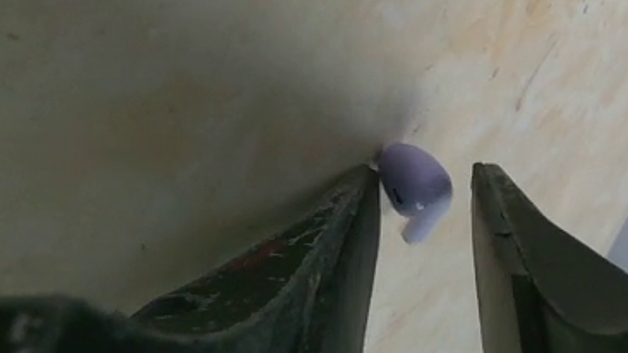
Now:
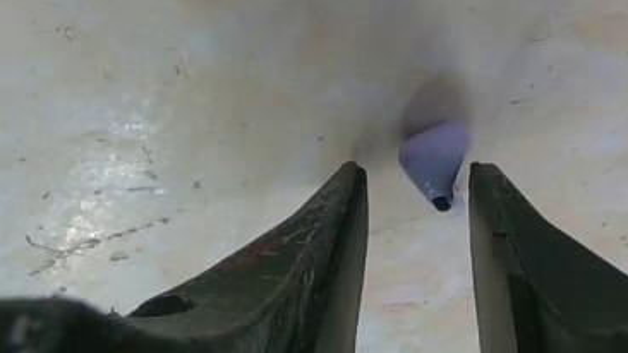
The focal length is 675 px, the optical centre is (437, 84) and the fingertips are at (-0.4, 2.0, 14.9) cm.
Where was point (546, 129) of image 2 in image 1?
[436, 141]
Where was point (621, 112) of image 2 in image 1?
[481, 101]
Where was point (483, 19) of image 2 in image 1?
[394, 66]
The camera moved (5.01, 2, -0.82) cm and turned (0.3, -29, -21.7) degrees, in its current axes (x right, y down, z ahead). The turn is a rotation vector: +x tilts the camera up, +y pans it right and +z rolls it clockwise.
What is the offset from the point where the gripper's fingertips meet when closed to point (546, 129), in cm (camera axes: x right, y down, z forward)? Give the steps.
Match in image 1: (436, 141)
Lens distortion: small
With the camera's turn undone = (436, 141) rotated by (-0.3, 29, 21.7) degrees = (774, 218)
Parallax in x = 774 - 546 = 228 px
Pixels from centre = 774 - 437 = 337 px
Depth = (focal length * move right - pixels from centre * move ahead) / parallax = (675 * 5.01 - 337 * (-0.82)) / 228 = (3381.75 - (-276.34)) / 228 = 3658.09 / 228 = 16.0 cm
Right of the camera = (x - centre x) * depth / focal length = (546 - 437) * 16.0 / 675 = 2.6 cm
Down from the camera = (y - centre y) * depth / focal length = (129 - 84) * 16.0 / 675 = 1.1 cm
Offset = (right, down, depth) - fingertips = (2.6, 1.1, 16.0) - (-0.4, 2.0, 14.9) = (3.0, -0.9, 1.1) cm
Would closing now pinch that exact spot? maybe
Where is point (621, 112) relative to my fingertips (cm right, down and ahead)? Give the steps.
Match in image 1: (481, 101)
Lens distortion: small
With the camera's turn undone = (481, 101) rotated by (-0.3, 29, 21.7) degrees = (848, 199)
Parallax in x = 848 - 621 = 227 px
Pixels from centre = 848 - 437 = 411 px
Depth = (focal length * move right - pixels from centre * move ahead) / parallax = (675 * 5.01 - 411 * (-0.82)) / 227 = (3381.75 - (-337.02)) / 227 = 3718.77 / 227 = 16.4 cm
Right of the camera = (x - centre x) * depth / focal length = (621 - 437) * 16.4 / 675 = 4.5 cm
Down from the camera = (y - centre y) * depth / focal length = (112 - 84) * 16.4 / 675 = 0.7 cm
Offset = (right, down, depth) - fingertips = (4.5, 0.7, 16.4) - (-0.4, 2.0, 14.9) = (4.9, -1.3, 1.5) cm
Would closing now pinch that exact spot? no
